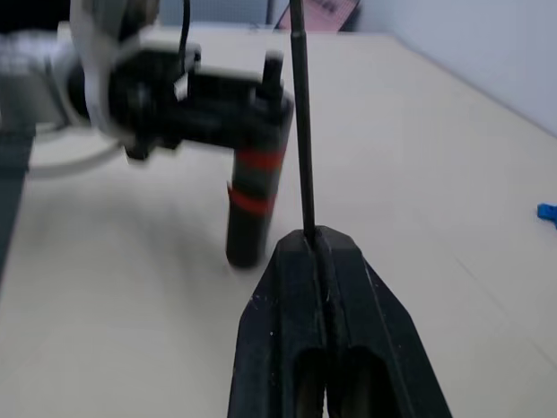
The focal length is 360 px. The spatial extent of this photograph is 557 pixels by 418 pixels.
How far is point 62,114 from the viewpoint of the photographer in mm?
234

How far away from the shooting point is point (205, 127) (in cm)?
19.9

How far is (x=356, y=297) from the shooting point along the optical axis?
0.07 meters

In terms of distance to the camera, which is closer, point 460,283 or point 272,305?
point 272,305

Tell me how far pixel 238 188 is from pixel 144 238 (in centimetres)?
12.3

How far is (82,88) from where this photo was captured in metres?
0.22

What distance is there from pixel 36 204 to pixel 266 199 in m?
0.23

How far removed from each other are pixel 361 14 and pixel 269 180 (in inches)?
36.90

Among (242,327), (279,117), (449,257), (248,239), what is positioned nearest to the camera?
(242,327)

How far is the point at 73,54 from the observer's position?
0.22 m

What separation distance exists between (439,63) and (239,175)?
739 millimetres

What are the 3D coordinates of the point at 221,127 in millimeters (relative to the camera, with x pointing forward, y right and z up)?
(198, -31, 45)

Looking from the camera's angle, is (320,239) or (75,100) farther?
(75,100)

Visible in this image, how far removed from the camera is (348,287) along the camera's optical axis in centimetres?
6.7

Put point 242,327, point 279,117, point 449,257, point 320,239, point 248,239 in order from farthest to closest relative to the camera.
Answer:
point 449,257, point 248,239, point 279,117, point 320,239, point 242,327

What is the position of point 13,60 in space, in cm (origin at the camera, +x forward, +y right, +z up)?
(21.8, -16.6, 9.3)

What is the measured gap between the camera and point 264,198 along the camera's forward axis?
0.797 feet

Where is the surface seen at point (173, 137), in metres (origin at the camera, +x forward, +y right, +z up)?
(0.209, -0.062, 0.042)

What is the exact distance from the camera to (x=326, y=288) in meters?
0.07

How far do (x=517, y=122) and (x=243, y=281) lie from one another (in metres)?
0.58

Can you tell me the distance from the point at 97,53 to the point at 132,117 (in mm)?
37

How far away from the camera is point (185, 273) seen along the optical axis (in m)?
0.29

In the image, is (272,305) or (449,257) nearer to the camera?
(272,305)
